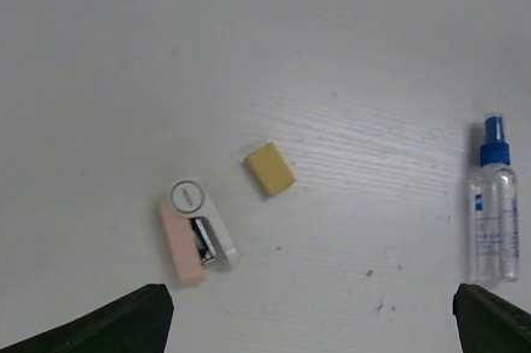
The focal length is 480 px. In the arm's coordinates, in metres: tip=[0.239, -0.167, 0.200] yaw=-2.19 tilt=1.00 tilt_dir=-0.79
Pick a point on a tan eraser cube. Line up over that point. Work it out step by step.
Tan eraser cube: at (269, 169)
Where the gripper would land: (252, 288)
Gap right in the picture: about 0.010 m
Gap up in the picture: about 0.081 m
Picture right, in the arm's axes = (cos(yaw), sin(yaw)) = (cos(-2.19), sin(-2.19)) = (-0.580, -0.814)
Picture up, in the arm's axes = (-sin(yaw), cos(yaw)) = (0.814, -0.580)
Move = gap right * picture right + gap up * picture up = 0.010 * (-0.580, -0.814) + 0.081 * (0.814, -0.580) = (0.060, -0.055) m
Target = tip + move = (0.239, -0.167) + (0.060, -0.055) = (0.299, -0.222) m
Distance to move = sqrt(0.060^2 + (-0.055)^2) = 0.081 m
Lined up before moving (within 0.02 m)? 0.081 >= 0.02, so no
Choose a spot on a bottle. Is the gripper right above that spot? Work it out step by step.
Bottle: at (495, 203)
Where the gripper would land: (252, 288)
Gap right in the picture: about 0.178 m
Gap up in the picture: about 0.062 m
Picture right, in the arm's axes = (cos(yaw), sin(yaw)) = (cos(-2.19), sin(-2.19)) = (-0.580, -0.814)
Picture up, in the arm's axes = (-sin(yaw), cos(yaw)) = (0.814, -0.580)
Move = gap right * picture right + gap up * picture up = 0.178 * (-0.580, -0.814) + 0.062 * (0.814, -0.580) = (-0.053, -0.181) m
Target = tip + move = (0.239, -0.167) + (-0.053, -0.181) = (0.186, -0.348) m
Distance to move = sqrt((-0.053)^2 + (-0.181)^2) = 0.189 m
Lined up (within 0.02 m)? 0.189 >= 0.02, so no
